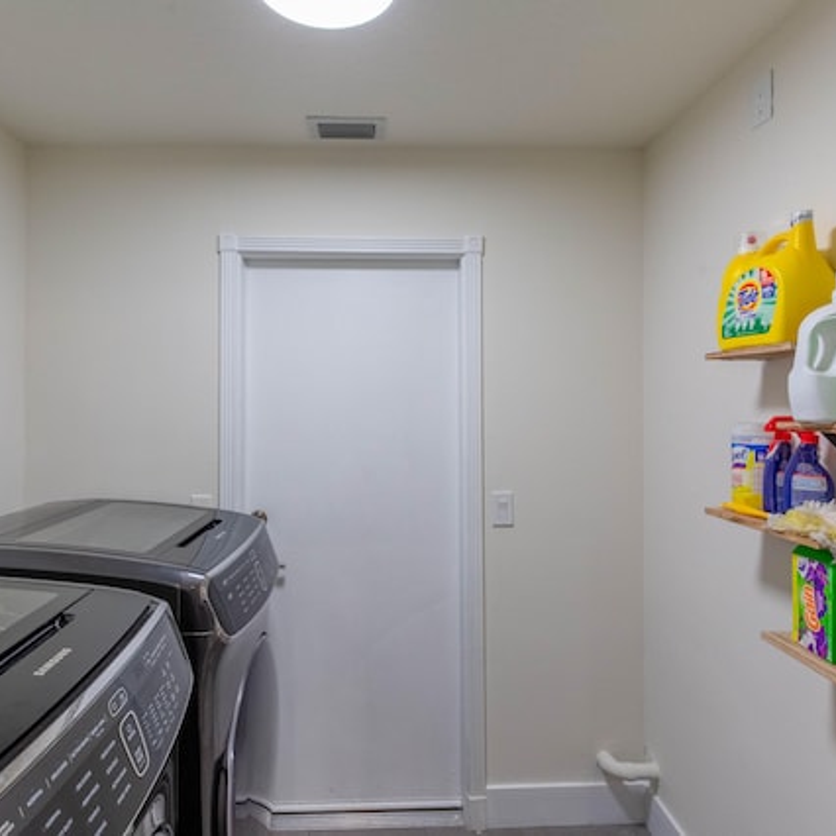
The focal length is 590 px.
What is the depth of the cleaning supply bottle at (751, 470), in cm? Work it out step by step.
Endpoints: (752, 424), (743, 513)
Physical size ≈ 20.4 cm
Size in pixels = √((752 − 743)² + (513 − 424)²) = 89 px
Distance = focal length × physical size ÷ size in pixels = 590 × 20.4 ÷ 89 = 135.2 cm
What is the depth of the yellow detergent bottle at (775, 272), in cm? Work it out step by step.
Endpoints: (792, 217), (792, 344)
Physical size ≈ 25.9 cm
Size in pixels = 344 − 217 = 127 px
Distance = focal length × physical size ÷ size in pixels = 590 × 25.9 ÷ 127 = 120.3 cm
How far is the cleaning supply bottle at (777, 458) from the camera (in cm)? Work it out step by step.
Endpoints: (778, 415), (775, 513)
Physical size ≈ 21.2 cm
Size in pixels = √((778 − 775)² + (513 − 415)²) = 98 px
Distance = focal length × physical size ÷ size in pixels = 590 × 21.2 ÷ 98 = 127.6 cm
